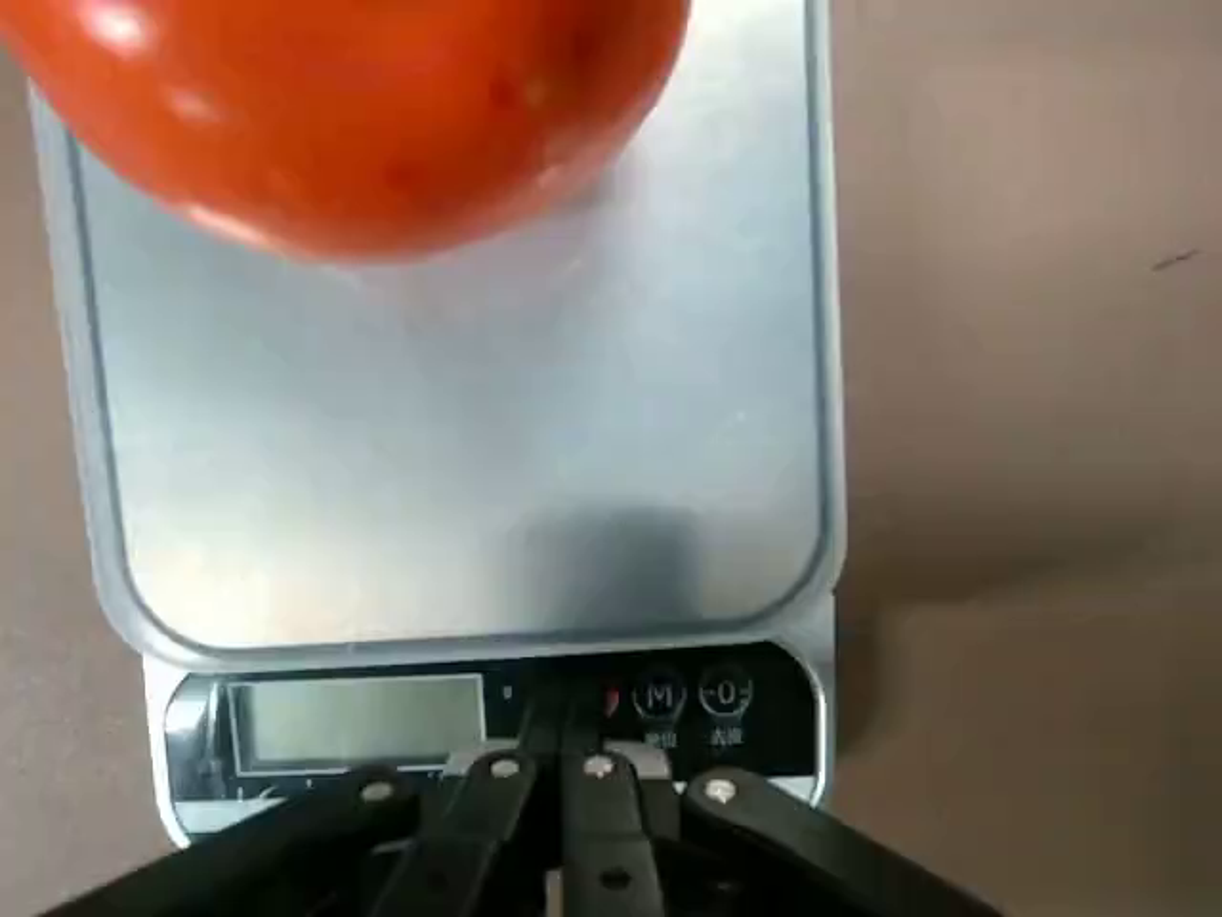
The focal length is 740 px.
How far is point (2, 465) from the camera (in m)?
0.172
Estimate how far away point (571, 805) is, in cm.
10.1
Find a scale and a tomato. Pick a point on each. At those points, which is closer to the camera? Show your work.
Scale: pixel (396, 495), depth ≈ 14.1 cm
Tomato: pixel (329, 128), depth ≈ 7.9 cm
Compare the depths: 7.9 < 14.1
Closer to the camera: tomato
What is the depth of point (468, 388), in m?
0.140
